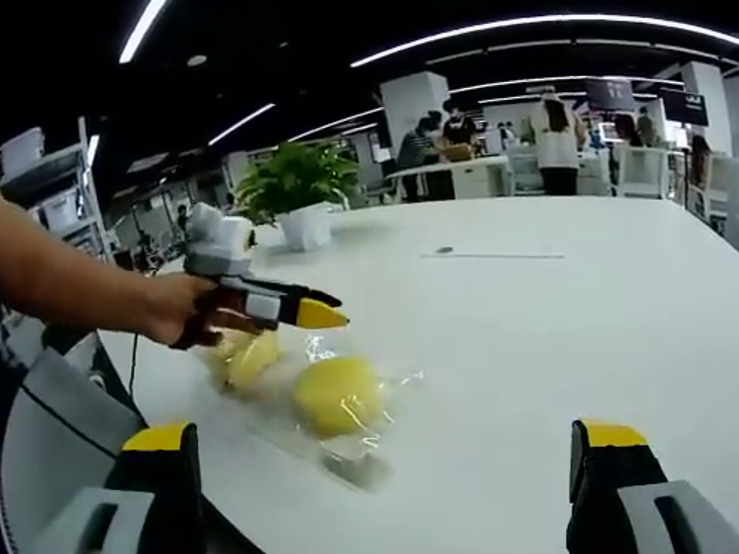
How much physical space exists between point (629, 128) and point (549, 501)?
2875 mm

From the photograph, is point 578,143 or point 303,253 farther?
point 578,143

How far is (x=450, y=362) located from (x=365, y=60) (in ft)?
15.199

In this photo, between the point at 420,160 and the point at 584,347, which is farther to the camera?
the point at 420,160

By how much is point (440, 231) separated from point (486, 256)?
238 mm

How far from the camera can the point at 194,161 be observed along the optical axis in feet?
17.317

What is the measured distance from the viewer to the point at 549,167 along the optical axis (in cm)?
222.7

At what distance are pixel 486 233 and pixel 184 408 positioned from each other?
69.2cm

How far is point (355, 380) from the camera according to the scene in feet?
0.876

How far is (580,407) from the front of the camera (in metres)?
0.209

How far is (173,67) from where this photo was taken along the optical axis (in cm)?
241.9

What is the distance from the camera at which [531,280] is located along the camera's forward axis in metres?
0.438

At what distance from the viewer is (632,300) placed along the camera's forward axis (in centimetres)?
31.4

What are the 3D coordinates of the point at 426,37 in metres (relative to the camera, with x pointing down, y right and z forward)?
(-3.101, 0.687, 3.134)

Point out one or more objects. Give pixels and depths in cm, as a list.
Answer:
- worktop (560, 325): 32.1 cm
- round yellow block (340, 395): 25.8 cm

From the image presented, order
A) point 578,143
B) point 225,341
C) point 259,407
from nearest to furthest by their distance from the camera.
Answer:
point 259,407 < point 225,341 < point 578,143

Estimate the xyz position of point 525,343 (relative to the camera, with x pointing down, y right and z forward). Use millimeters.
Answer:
(73, 172, 312)

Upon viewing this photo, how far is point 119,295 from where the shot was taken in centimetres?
24.1
